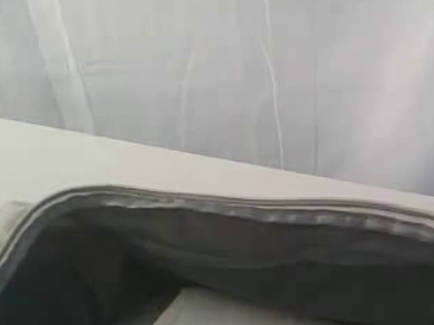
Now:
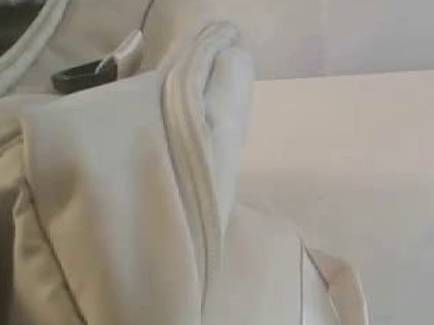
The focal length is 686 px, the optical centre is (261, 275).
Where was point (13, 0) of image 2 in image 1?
[423, 236]
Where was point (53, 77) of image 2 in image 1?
out of view
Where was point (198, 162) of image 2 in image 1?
out of view
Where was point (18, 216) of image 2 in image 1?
out of view
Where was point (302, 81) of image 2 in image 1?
out of view
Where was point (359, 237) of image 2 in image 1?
out of view
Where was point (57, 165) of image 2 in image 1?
out of view
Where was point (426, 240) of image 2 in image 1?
out of view
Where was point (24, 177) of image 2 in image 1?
out of view
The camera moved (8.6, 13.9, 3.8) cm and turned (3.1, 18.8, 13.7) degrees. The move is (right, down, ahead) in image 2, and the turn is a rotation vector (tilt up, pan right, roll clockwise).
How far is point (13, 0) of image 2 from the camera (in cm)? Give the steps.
Match in image 1: (423, 236)
Lens distortion: small
Corrected for the turn = (423, 236) rotated by (-3.1, -18.8, -13.7) degrees = (188, 264)
Disparity in y = 264 − 0 = 264 px
Pixels from centre = 264 − 275 = -11 px
Depth = (focal length × move down − pixels from centre × move ahead) ÷ disparity = (686 × 13.9 − (-11) × 3.8) ÷ 264 = (9535.4 − (-41.8)) ÷ 264 = 9577.2 ÷ 264 = 36.3 cm
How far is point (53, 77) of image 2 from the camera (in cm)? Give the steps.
Match in image 1: out of view, so can't triangulate
Estimated depth ≈ 27.1 cm
